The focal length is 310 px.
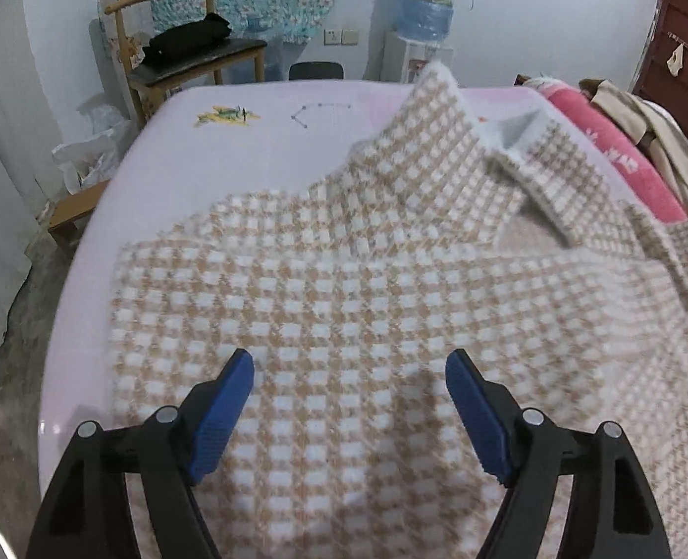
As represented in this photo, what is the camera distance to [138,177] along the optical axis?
0.21 m

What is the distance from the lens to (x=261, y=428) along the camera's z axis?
4.25 inches

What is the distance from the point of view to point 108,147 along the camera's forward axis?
2.610ft

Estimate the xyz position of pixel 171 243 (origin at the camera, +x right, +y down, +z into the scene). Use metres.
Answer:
(-0.098, -0.020, 0.153)

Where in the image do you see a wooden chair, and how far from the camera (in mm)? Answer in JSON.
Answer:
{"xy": [230, 49], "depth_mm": 664}

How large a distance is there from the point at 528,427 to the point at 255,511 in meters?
0.10

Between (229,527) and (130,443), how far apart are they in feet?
0.20

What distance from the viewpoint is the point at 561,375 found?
0.12 meters

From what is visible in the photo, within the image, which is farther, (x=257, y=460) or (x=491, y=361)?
(x=491, y=361)

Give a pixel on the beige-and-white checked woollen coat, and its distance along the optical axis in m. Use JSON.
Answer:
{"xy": [396, 291], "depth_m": 0.147}

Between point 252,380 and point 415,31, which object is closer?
point 252,380

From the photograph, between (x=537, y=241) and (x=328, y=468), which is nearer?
(x=328, y=468)

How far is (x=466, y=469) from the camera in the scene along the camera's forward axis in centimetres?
10.0

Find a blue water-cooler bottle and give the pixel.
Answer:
(428, 2)

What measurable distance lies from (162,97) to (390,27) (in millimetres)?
1175

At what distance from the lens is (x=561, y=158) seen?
20.3 centimetres

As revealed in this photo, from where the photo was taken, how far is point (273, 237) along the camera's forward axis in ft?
0.53

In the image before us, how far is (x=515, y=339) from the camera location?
5.30 inches

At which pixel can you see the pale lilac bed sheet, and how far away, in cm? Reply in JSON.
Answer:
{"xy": [257, 143], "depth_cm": 23.8}

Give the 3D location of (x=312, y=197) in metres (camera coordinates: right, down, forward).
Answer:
(-0.019, -0.049, 0.179)

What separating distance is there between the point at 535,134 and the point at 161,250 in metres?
0.30
